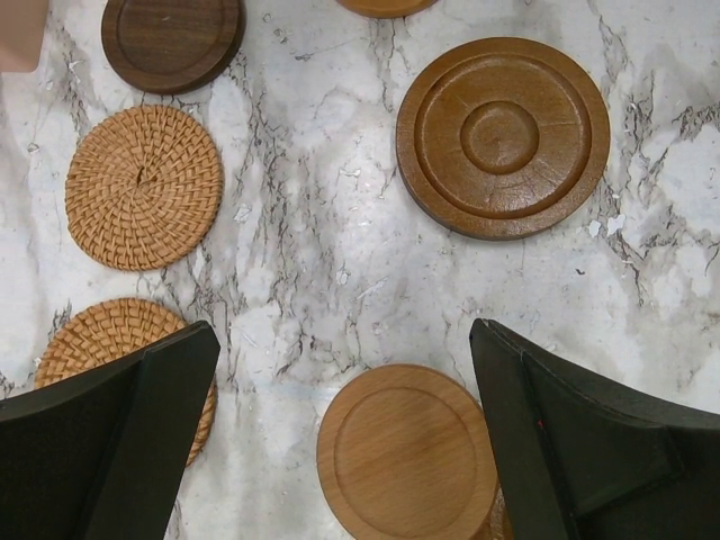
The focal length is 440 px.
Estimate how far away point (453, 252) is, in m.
0.235
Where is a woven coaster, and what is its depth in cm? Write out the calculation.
Pixel: (143, 188)
Edge pixels: (144, 106), (144, 269)
Apparent span = 269 - 106 = 163 px
Physical span ≈ 9.8 cm
Distance from the camera = focal length × physical span / apparent span = 440 × 9.8 / 163 = 26.5 cm
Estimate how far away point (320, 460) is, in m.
0.220
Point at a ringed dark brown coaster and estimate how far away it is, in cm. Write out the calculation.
Pixel: (503, 124)
Edge pixels: (397, 138), (609, 138)
Apparent span = 609 - 397 = 212 px
Physical span ≈ 10.8 cm
Distance from the camera = focal length × physical span / apparent span = 440 × 10.8 / 212 = 22.4 cm
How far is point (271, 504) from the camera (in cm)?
23.0
